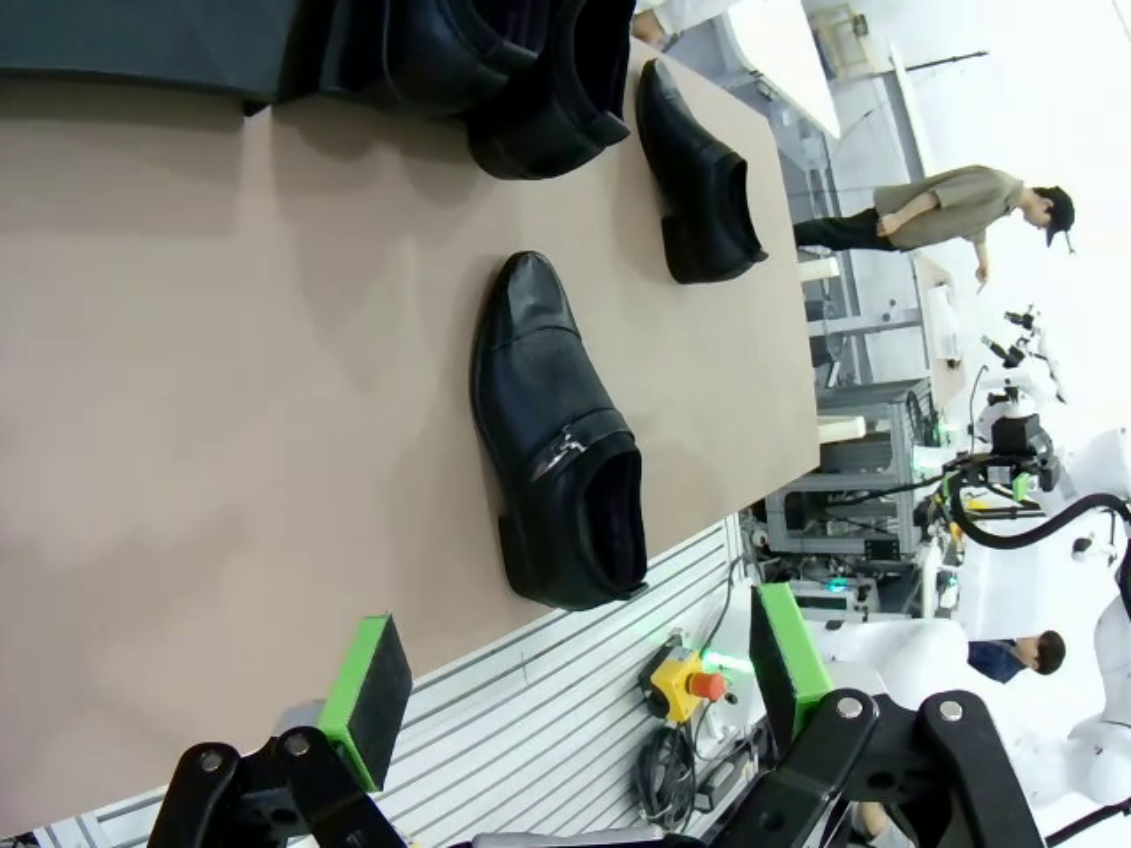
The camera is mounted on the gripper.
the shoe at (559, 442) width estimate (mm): 99
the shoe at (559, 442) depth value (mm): 441
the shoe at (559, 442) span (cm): 27
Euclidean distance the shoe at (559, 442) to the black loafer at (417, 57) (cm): 26
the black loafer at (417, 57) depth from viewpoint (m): 0.29
